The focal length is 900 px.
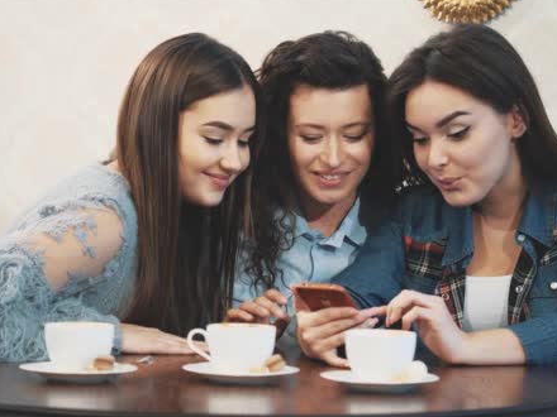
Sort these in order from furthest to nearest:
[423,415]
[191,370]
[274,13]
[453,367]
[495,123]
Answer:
[274,13]
[495,123]
[453,367]
[191,370]
[423,415]

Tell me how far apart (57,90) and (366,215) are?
2.09m

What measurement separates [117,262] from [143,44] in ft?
7.26

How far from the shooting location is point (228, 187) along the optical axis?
221cm

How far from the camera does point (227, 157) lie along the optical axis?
6.76 feet

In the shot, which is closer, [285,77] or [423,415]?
[423,415]

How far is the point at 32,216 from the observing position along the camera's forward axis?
70.3 inches

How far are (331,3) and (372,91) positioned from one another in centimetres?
157

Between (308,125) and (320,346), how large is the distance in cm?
73

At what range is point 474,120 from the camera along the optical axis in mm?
1949

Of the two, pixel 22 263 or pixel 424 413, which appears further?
pixel 22 263

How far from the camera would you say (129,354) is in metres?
1.64

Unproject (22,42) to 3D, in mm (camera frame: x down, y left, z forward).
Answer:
(-736, 1133, 3991)

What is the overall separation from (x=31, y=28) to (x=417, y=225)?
2458 millimetres

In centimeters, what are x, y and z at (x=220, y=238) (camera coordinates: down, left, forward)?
(7, 14, 219)

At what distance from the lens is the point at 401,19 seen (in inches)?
143

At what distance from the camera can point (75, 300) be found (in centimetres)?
171

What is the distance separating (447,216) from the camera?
211 cm

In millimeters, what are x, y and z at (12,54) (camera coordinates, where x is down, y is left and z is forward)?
(-683, 1183, 4007)

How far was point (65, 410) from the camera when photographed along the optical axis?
0.99 m

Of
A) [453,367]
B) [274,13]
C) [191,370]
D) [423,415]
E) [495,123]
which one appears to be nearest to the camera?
[423,415]

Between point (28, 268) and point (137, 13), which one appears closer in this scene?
point (28, 268)

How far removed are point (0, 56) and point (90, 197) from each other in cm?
245
